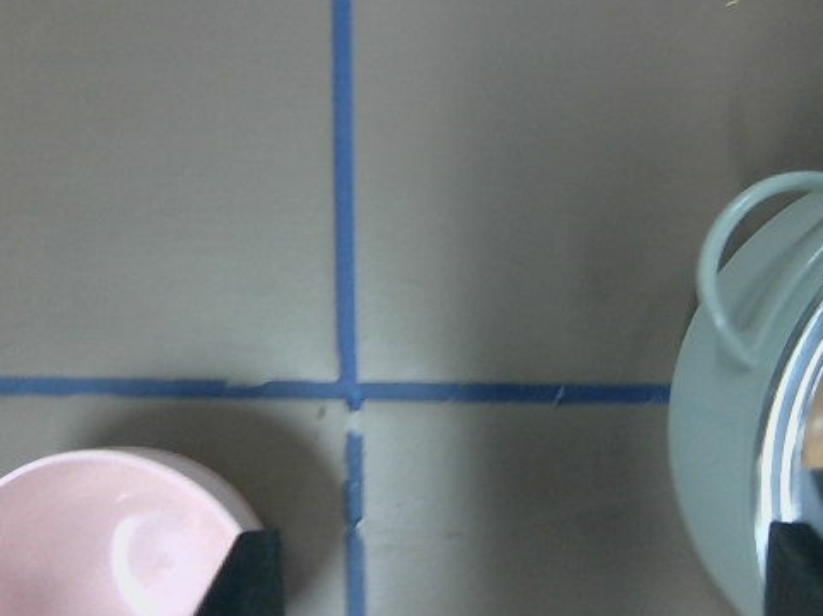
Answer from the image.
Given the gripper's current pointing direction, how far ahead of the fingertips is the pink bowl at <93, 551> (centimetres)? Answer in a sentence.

For the fingertips to be even with the pink bowl at <93, 551>, the arm must advance 22.0 cm.

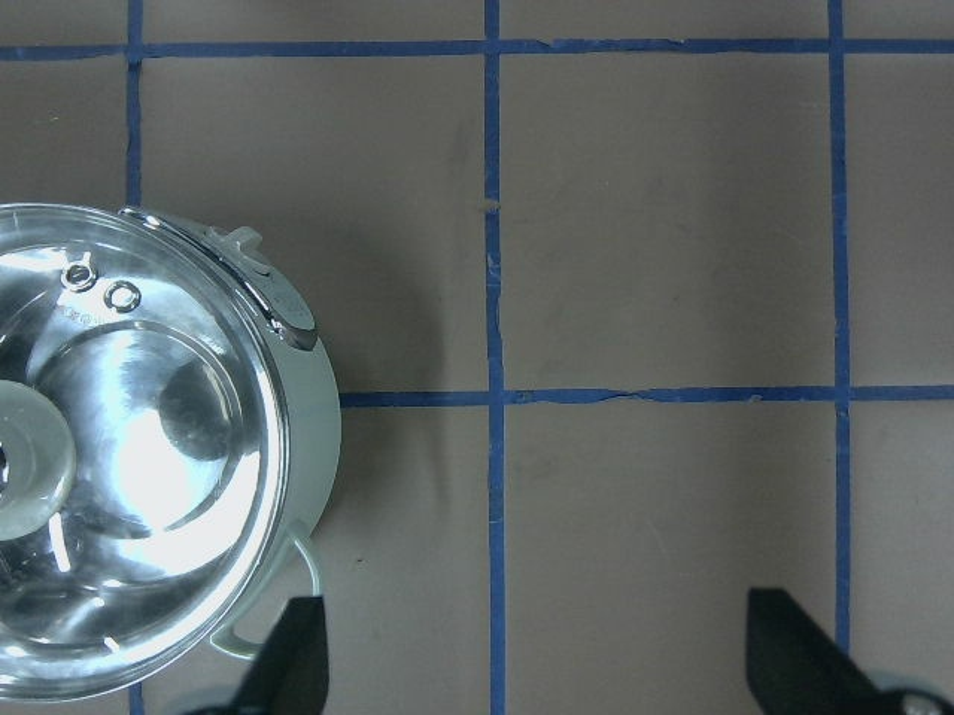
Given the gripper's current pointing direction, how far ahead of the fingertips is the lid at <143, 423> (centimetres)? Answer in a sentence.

For the fingertips to be even with the lid at <143, 423>, the arm must advance 24.2 cm.

